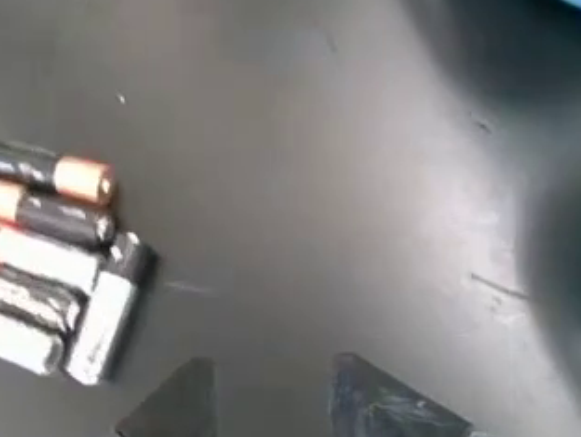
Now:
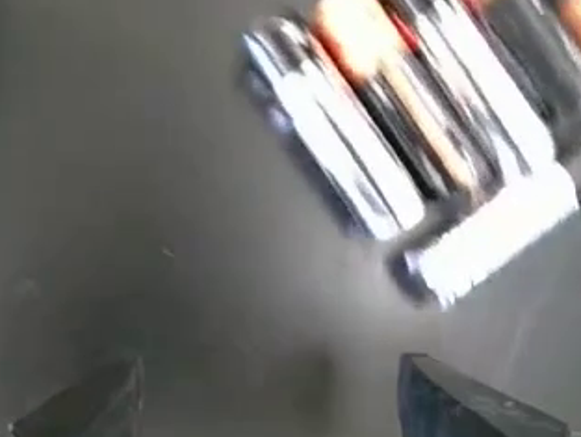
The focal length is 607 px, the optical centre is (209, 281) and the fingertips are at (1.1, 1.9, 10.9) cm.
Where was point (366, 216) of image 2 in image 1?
[32, 363]
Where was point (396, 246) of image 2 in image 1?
[57, 368]
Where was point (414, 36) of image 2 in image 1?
out of view
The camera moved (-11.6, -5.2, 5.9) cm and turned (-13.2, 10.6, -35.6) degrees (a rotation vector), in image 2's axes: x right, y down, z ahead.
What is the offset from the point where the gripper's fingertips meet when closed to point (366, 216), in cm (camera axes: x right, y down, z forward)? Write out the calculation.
Match in image 1: (32, 363)
Lens distortion: small
Without the rotation = (32, 363) rotated by (13.2, -10.6, 35.6) degrees = (-68, 66)
Parallax in x = -68 − 366 = -434 px
Pixels from centre = -68 − 209 = -277 px
Depth = (focal length × move right − pixels from centre × move ahead) / parallax = (607 × (-11.6) − (-277) × 5.9) / (-434) = (-7041.2 − (-1634.3)) / (-434) = -5406.9 / (-434) = 12.5 cm
Right of the camera = (x − centre x) × depth / focal length = (366 − 209) × 12.5 / 607 = 3.2 cm
Down from the camera = (y − centre y) × depth / focal length = (216 − 281) × 12.5 / 607 = -1.3 cm
Offset = (right, down, depth) − fingertips = (3.2, -1.3, 12.5) − (1.1, 1.9, 10.9) = (2.1, -3.2, 1.6) cm
Between the fingers? no
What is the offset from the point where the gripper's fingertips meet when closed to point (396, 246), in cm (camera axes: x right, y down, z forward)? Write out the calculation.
Match in image 1: (57, 368)
Lens distortion: small
Without the rotation = (57, 368) rotated by (13.2, -10.6, 35.6) degrees = (-46, 88)
Parallax in x = -46 − 396 = -442 px
Pixels from centre = -46 − 209 = -255 px
Depth = (focal length × move right − pixels from centre × move ahead) / parallax = (607 × (-11.6) − (-255) × 5.9) / (-442) = (-7041.2 − (-1504.5)) / (-442) = -5536.7 / (-442) = 12.5 cm
Right of the camera = (x − centre x) × depth / focal length = (396 − 209) × 12.5 / 607 = 3.9 cm
Down from the camera = (y − centre y) × depth / focal length = (246 − 281) × 12.5 / 607 = -0.7 cm
Offset = (right, down, depth) − fingertips = (3.9, -0.7, 12.5) − (1.1, 1.9, 10.9) = (2.8, -2.6, 1.6) cm
Between the fingers? no
